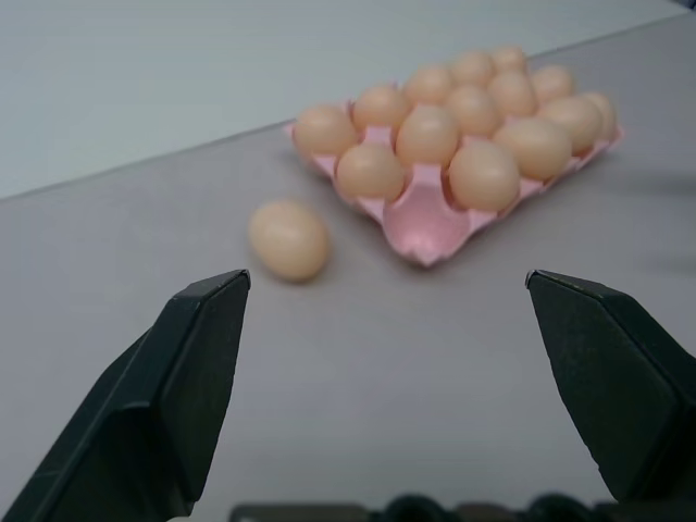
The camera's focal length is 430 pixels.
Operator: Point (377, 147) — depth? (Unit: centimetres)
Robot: Estimated at 24.8 cm.
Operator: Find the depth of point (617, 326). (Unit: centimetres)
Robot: Roughly 7.2 cm from the viewpoint.
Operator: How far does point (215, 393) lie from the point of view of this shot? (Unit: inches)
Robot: It's roughly 3.1 in from the lens.
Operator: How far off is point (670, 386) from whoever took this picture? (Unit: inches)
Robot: It's 2.4 in away.
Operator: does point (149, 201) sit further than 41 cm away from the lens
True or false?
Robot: false
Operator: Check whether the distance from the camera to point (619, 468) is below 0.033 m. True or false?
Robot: false
